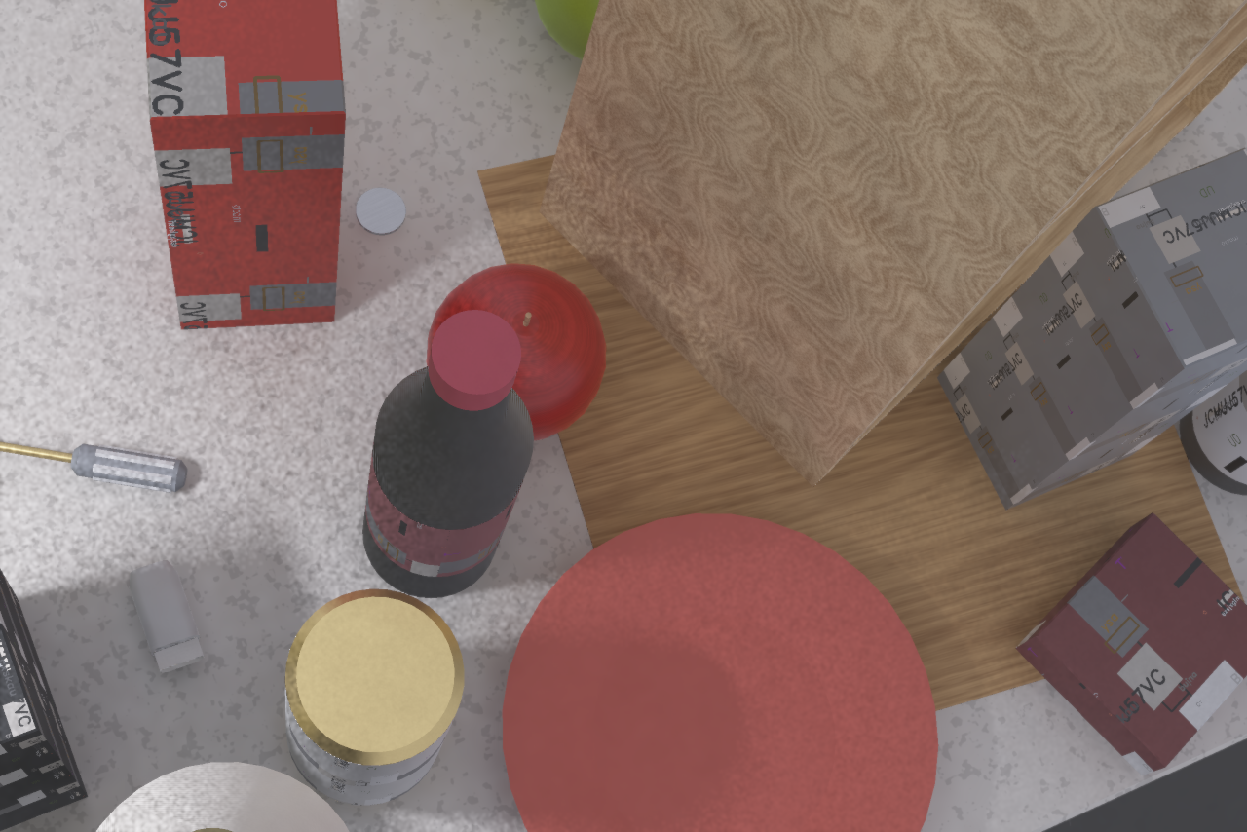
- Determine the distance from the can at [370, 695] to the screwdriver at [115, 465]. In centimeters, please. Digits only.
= 19
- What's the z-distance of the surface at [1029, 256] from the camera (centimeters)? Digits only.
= 94
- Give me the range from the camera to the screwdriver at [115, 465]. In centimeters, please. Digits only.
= 84
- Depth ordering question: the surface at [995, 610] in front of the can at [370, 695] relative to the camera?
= no
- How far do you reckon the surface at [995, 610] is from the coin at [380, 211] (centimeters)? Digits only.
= 34
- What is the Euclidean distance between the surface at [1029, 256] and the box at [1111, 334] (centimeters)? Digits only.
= 18
